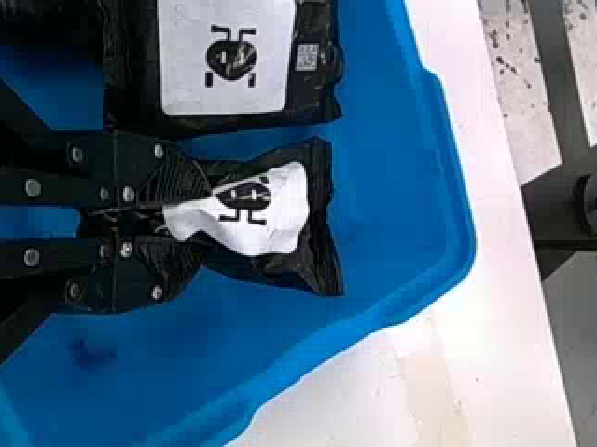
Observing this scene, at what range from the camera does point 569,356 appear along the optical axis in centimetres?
183.0

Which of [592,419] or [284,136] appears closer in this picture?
[284,136]

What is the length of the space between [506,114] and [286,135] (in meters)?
1.70

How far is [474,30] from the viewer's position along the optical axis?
1.168ft

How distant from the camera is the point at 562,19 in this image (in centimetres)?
190.7

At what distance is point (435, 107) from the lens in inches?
8.68

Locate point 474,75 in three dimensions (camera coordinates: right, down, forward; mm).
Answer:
(162, -136, 355)

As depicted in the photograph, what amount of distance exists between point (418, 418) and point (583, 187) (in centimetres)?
213.4

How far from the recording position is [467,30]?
351 millimetres

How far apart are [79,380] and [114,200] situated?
0.10 m

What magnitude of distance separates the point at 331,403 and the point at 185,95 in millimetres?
211

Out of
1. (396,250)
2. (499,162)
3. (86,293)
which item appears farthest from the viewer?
(499,162)

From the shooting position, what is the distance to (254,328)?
20.3 centimetres

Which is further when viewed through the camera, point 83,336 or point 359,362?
point 359,362

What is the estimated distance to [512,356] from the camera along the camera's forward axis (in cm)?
36.7

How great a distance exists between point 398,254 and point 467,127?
6.59 inches

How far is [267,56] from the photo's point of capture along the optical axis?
194 mm

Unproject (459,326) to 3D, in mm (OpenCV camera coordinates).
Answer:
(138, 89, 334)

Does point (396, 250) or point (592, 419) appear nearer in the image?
point (396, 250)

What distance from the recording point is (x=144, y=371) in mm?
187

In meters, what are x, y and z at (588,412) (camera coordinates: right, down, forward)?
(1.469, 0.964, 1.908)

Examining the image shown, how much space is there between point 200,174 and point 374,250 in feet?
0.44

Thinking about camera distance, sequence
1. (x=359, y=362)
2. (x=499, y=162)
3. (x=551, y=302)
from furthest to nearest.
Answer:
(x=551, y=302), (x=499, y=162), (x=359, y=362)
